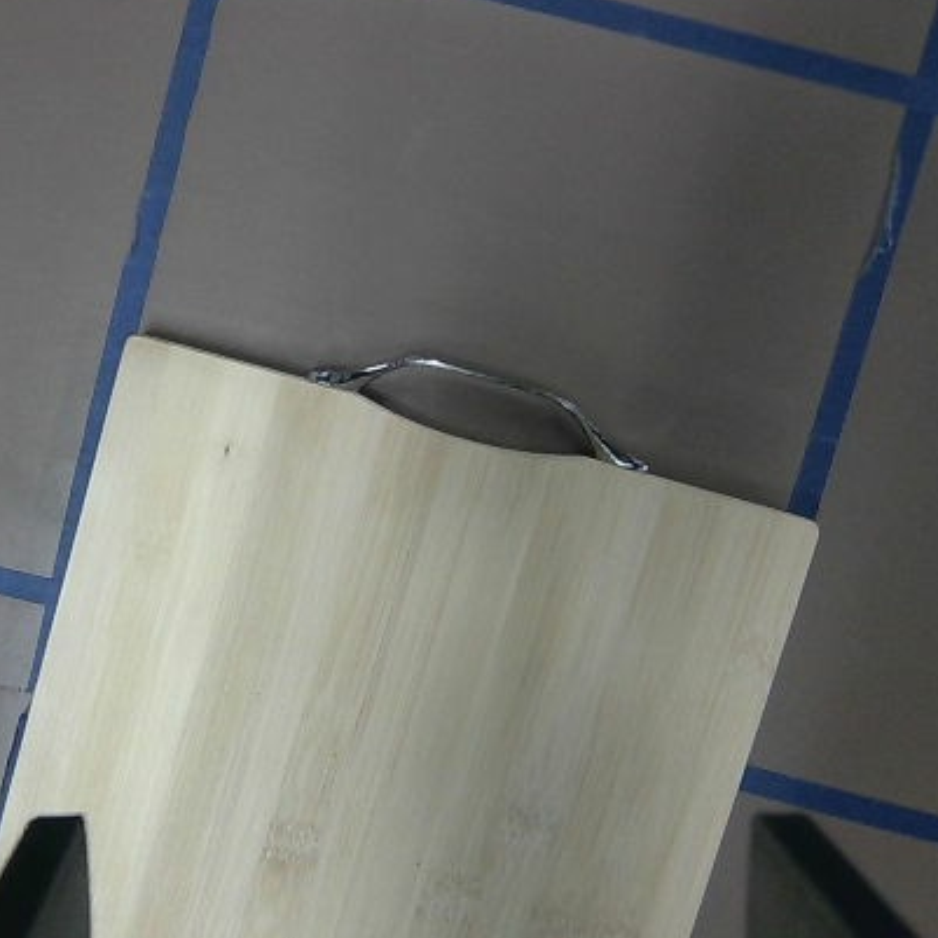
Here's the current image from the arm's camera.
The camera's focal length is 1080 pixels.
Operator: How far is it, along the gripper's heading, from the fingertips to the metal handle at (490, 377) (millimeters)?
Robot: 219 mm
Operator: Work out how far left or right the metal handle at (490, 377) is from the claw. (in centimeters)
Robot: right 4 cm
